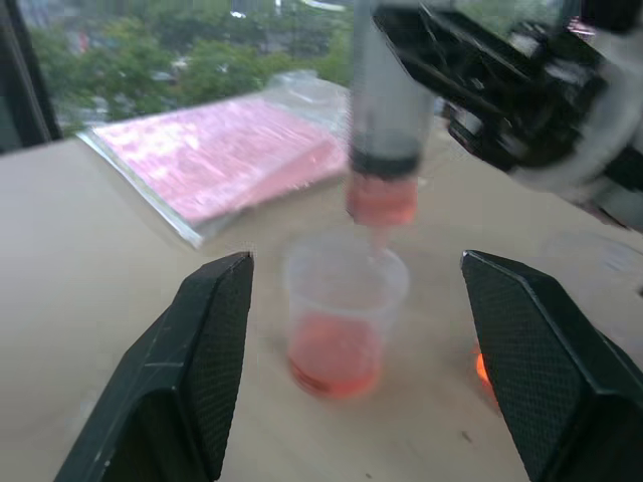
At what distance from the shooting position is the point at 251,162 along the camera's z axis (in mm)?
470

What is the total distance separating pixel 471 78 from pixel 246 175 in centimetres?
33.7

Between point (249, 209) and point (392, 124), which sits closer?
point (392, 124)

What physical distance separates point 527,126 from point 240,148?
397 millimetres

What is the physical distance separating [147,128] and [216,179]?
160mm

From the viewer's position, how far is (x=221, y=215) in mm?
392

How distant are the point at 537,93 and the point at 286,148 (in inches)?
15.43

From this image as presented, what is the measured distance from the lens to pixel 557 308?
6.8 centimetres

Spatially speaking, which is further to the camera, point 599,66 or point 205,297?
point 599,66

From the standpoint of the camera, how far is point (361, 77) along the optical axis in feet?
0.517

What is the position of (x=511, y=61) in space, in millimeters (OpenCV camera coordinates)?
(64, -61, 133)

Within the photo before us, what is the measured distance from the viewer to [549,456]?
2.51 inches

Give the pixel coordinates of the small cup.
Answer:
(344, 312)

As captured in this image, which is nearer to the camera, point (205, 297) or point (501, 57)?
point (205, 297)

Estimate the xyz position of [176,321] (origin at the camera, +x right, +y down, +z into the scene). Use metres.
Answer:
(-0.025, 0.014, 0.066)

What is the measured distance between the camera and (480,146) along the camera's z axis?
0.167 metres

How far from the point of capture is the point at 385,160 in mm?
177

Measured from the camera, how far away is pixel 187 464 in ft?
0.209
